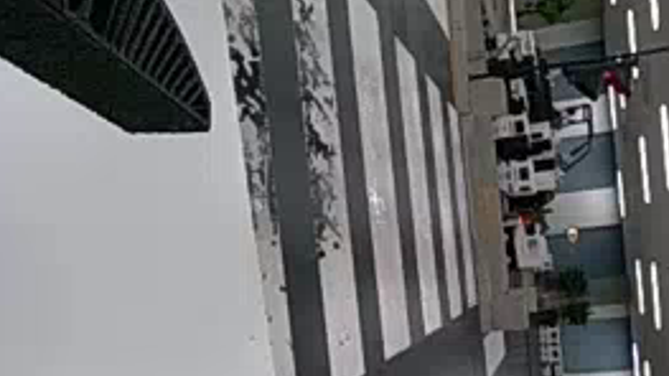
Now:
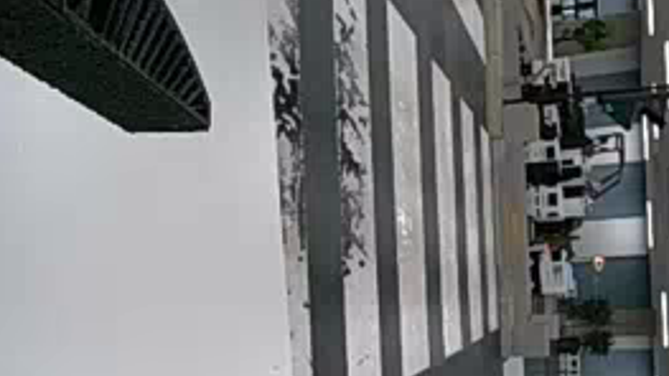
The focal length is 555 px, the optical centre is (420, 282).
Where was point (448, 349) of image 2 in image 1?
[428, 326]
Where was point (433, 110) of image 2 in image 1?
[399, 88]
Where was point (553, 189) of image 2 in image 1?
[523, 163]
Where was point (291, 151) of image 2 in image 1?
[257, 134]
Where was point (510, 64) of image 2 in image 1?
[474, 39]
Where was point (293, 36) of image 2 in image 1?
[251, 16]
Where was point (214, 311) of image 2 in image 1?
[186, 282]
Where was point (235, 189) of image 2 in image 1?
[199, 161]
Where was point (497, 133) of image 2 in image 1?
[465, 109]
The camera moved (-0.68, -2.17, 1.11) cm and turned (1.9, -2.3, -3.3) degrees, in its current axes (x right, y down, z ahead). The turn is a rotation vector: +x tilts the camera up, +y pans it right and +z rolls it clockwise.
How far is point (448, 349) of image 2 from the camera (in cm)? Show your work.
Match in image 1: (428, 326)
Lens distortion: small
Without the rotation = (428, 326) rotated by (-1.9, 2.3, 3.3) degrees = (447, 346)
Disparity in y = 346 − 349 = -3 px, too small to triangulate
Depth by eye ≈ 418.2 cm
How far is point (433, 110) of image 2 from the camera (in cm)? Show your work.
Match in image 1: (399, 88)
Lens distortion: small
Without the rotation = (399, 88) rotated by (-1.9, 2.3, 3.3) degrees = (432, 108)
Disparity in y = 108 − 110 = -2 px, too small to triangulate
Depth by eye ≈ 407.0 cm
